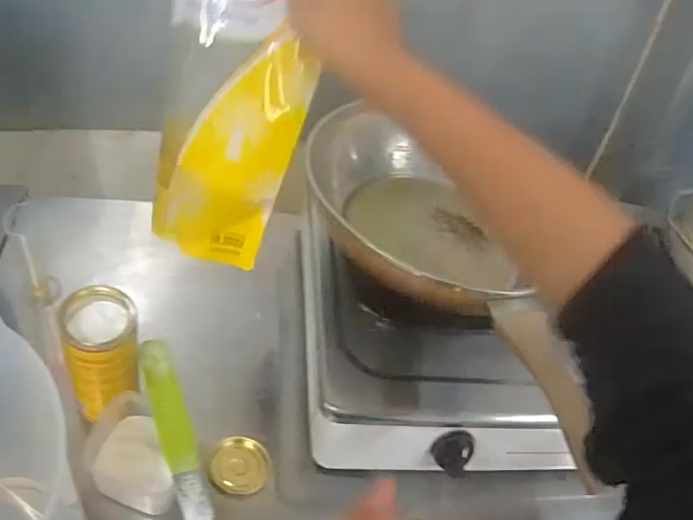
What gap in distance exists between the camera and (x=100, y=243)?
2.902 feet

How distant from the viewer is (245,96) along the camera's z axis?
396 mm

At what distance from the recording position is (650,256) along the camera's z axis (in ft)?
0.72

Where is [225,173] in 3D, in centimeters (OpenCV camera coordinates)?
(-8.3, -6.2, 40.5)

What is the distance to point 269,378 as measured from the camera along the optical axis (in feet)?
2.51

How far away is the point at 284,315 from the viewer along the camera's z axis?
0.80 m

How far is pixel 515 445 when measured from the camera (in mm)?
600

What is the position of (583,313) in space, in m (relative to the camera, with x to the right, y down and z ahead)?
(0.107, 0.020, 0.249)

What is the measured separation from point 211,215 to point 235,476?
296 mm

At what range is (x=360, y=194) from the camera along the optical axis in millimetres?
658

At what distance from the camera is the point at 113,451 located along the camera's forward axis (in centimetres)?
48.3

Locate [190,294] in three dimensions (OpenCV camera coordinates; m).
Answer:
(-0.241, 0.052, 0.889)

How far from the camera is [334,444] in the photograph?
1.795 feet
